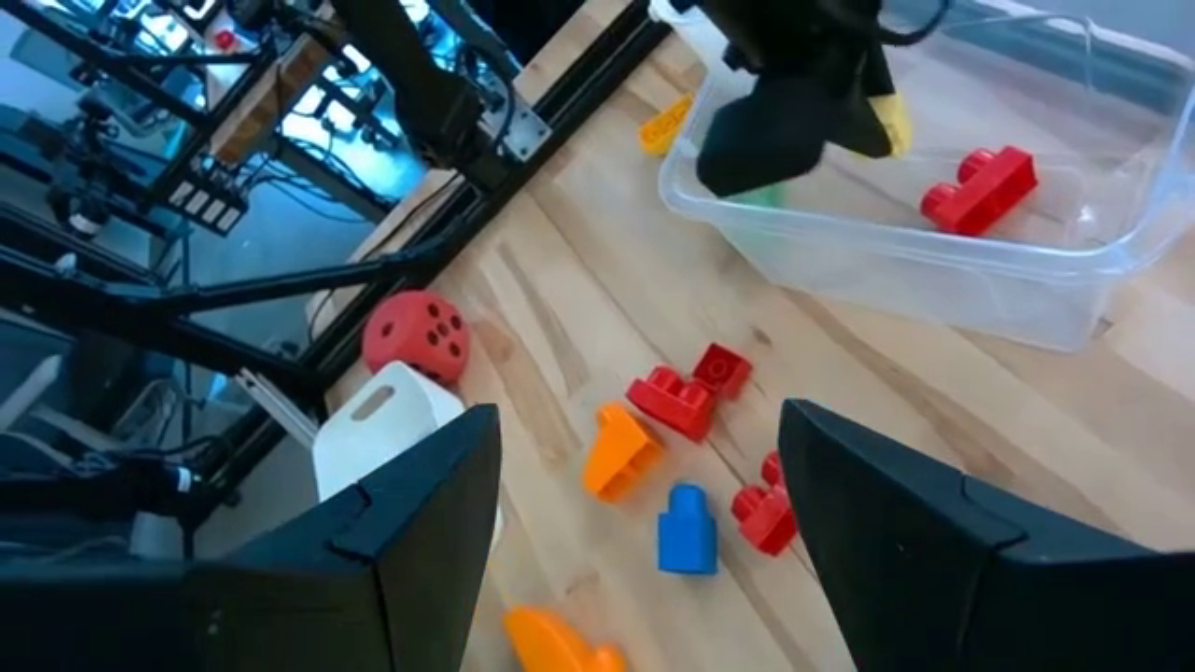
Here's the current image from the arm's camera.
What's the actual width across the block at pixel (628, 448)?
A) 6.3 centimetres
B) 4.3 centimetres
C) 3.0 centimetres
A
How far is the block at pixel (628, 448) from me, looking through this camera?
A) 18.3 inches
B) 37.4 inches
A
